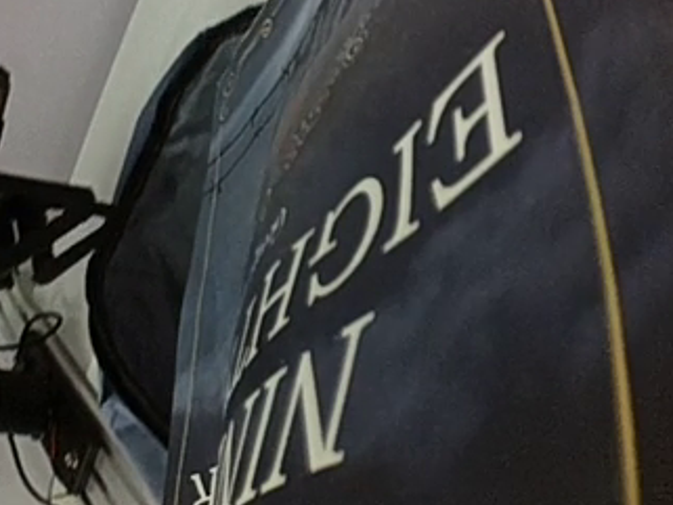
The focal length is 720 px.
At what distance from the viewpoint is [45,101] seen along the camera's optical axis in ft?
2.33

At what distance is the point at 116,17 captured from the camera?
725 mm

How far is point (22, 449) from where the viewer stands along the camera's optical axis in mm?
696

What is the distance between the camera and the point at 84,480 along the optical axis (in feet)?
1.95

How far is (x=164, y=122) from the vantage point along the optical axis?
419 millimetres

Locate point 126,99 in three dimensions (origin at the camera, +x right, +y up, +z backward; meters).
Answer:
(-0.207, 0.149, -0.680)

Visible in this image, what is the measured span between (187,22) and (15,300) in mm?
372

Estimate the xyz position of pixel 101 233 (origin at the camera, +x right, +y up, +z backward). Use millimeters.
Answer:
(-154, 11, -459)

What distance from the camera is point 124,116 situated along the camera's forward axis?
0.67 metres

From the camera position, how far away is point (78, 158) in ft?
2.50

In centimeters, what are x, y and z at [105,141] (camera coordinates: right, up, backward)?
(-23.2, 10.9, -69.5)

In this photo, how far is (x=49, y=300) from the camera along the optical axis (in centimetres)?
69.8

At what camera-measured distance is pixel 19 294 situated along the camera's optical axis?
750 mm
